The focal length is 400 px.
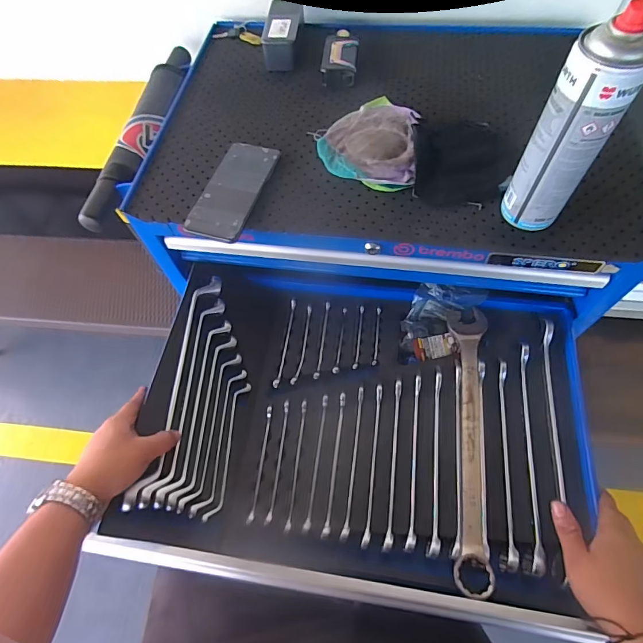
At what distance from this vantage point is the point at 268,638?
43.2 centimetres

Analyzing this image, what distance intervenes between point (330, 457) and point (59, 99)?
185.9 centimetres

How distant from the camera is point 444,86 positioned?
2.003 feet

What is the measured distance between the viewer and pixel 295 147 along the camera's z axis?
577 mm

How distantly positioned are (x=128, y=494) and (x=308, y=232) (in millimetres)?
374

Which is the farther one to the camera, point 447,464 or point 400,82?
point 400,82

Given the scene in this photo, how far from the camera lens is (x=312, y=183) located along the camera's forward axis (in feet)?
1.782

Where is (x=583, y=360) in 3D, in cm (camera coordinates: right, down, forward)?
(105.1, 15.8, 162.2)

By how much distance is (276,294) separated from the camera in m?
0.642

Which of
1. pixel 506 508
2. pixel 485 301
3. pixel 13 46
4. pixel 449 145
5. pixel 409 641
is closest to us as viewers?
pixel 409 641

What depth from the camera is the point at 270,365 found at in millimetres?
599

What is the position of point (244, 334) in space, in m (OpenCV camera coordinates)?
(-0.116, 0.019, 0.608)

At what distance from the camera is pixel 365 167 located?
52.0 centimetres

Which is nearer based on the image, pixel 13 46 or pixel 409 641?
pixel 409 641

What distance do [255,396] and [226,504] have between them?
143 mm

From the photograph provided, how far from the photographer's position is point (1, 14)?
1044mm

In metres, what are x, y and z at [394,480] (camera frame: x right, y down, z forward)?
(0.093, 0.203, 0.516)

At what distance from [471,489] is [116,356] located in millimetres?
1493

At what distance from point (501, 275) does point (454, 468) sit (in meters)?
0.257

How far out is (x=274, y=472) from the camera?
20.82 inches

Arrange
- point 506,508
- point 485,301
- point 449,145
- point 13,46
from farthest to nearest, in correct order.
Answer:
1. point 13,46
2. point 485,301
3. point 449,145
4. point 506,508

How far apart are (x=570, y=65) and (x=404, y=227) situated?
21.5cm

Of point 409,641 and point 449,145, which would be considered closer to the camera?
point 409,641
